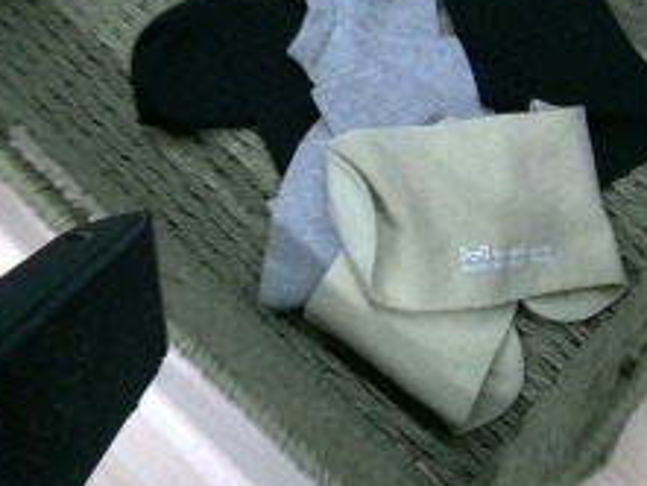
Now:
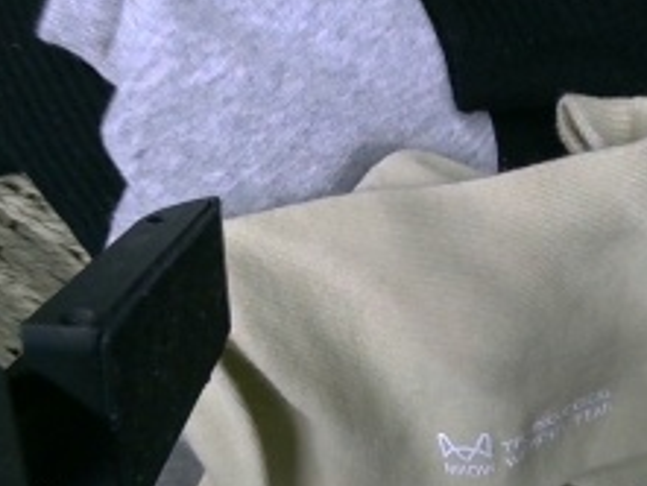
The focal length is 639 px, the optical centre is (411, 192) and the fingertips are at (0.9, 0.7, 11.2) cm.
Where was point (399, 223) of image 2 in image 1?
[452, 139]
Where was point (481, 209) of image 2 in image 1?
[489, 131]
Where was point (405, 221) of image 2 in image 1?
[454, 138]
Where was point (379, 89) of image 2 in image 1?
[444, 93]
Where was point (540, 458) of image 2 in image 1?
[512, 275]
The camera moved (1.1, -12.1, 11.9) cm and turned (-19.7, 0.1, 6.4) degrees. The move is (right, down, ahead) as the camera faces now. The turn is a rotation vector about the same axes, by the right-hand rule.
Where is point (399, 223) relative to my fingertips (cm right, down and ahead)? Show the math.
Match in image 1: (452, 139)
Lens distortion: small
Without the rotation = (452, 139) rotated by (19.7, -0.1, -6.4) degrees = (435, -103)
Shift in y = -103 - 223 = -326 px
Pixels from centre = -103 - 192 = -295 px
Depth = (focal length × move down - pixels from centre × move ahead) / shift = (639 × (-12.1) - (-295) × 11.9) / (-326) = (-7731.9 - (-3510.5)) / (-326) = -4221.4 / (-326) = 12.9 cm
Right of the camera = (x - centre x) × depth / focal length = (399 - 411) × 12.9 / 639 = -0.2 cm
Down from the camera = (y - centre y) × depth / focal length = (223 - 192) × 12.9 / 639 = 0.6 cm
Offset = (right, down, depth) - fingertips = (-0.2, 0.6, 12.9) - (0.9, 0.7, 11.2) = (-1.1, -0.1, 1.7) cm
Would closing now pinch that exact spot? no
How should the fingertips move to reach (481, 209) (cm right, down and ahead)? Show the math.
Match in image 1: (489, 131)
Lens distortion: small
Without the rotation = (489, 131) rotated by (19.7, -0.1, -6.4) degrees = (475, -117)
Shift in y = -117 - 209 = -326 px
Pixels from centre = -117 - 192 = -309 px
Depth = (focal length × move down - pixels from centre × move ahead) / shift = (639 × (-12.1) - (-309) × 11.9) / (-326) = (-7731.9 - (-3677.1)) / (-326) = -4054.8 / (-326) = 12.4 cm
Right of the camera = (x - centre x) × depth / focal length = (481 - 411) × 12.4 / 639 = 1.4 cm
Down from the camera = (y - centre y) × depth / focal length = (209 - 192) × 12.4 / 639 = 0.3 cm
Offset = (right, down, depth) - fingertips = (1.4, 0.3, 12.4) - (0.9, 0.7, 11.2) = (0.5, -0.4, 1.2) cm
Would closing now pinch that exact spot? maybe
